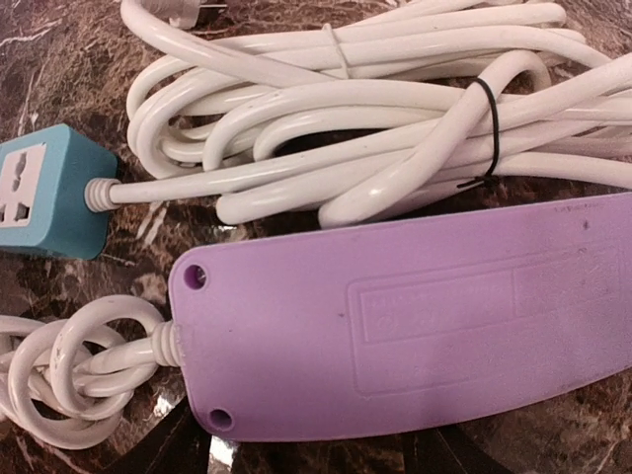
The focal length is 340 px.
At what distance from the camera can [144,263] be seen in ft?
0.388

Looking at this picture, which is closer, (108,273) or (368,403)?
(368,403)

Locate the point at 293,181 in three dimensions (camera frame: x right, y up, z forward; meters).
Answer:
(-0.003, 0.015, 0.088)

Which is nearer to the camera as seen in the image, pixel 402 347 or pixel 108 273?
pixel 402 347

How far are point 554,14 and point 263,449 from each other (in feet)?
0.586

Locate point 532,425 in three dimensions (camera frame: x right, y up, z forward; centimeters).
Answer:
(7.9, -6.6, 8.8)

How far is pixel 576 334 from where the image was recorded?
0.063 meters

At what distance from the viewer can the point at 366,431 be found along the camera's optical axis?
6.9 centimetres

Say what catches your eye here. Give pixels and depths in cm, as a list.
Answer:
- teal socket block (44, 193): 9.6 cm
- purple power strip (395, 316): 7.0 cm

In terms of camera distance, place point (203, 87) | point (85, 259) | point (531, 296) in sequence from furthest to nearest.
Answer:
point (85, 259), point (203, 87), point (531, 296)

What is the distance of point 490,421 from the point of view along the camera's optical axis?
91mm

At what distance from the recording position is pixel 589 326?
0.204ft

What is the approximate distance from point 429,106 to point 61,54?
0.223 metres

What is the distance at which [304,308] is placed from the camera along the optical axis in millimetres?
73

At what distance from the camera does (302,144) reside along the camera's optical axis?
0.365 ft

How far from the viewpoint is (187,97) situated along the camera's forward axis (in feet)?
0.291

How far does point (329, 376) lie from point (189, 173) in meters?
0.076

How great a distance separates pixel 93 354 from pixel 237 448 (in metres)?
0.067
